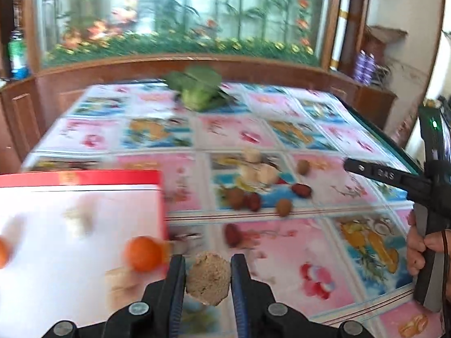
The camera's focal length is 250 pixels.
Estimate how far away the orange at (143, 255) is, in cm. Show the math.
Actual size ≈ 3.1 cm
Edge pixels: (143, 236), (143, 272)
Size in the image = 272 - 236 = 36 px
Depth = focal length × actual size / size in the image = 250 × 3.1 / 36 = 21.5 cm
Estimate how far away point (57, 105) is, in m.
1.187
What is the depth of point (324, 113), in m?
0.591
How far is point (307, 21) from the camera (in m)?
1.153
